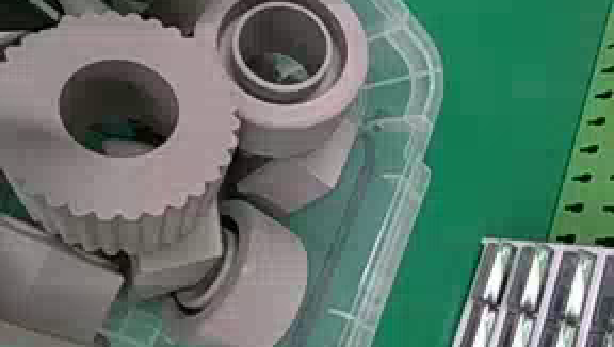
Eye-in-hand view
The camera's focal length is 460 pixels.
Depth estimate for point x=357, y=179, please. Give it in centimeters. Just the number. Answer: 31.9
Report the depth value at point x=250, y=141. Give it in centimeters. Just the number. Answer: 26.4
is point x=15, y=113 closer than 8 cm to the camera
Write 1 for yes and 0 for no. Answer: 0
What's the depth to point x=391, y=86? Give it in centimeters. Just the number. Answer: 33.1
What is the depth value of point x=18, y=250? Give it in centimeters. Just the number. Answer: 20.2
Let me know the depth of point x=77, y=73. Give it in centimeters. Just the number. Answer: 19.9
